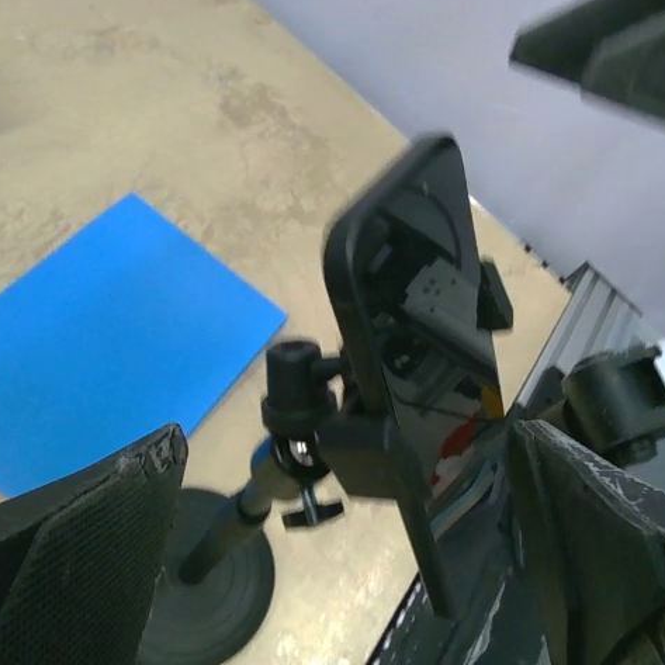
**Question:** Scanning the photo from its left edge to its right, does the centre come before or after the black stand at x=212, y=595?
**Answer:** after

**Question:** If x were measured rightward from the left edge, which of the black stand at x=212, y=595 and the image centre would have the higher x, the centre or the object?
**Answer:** the centre

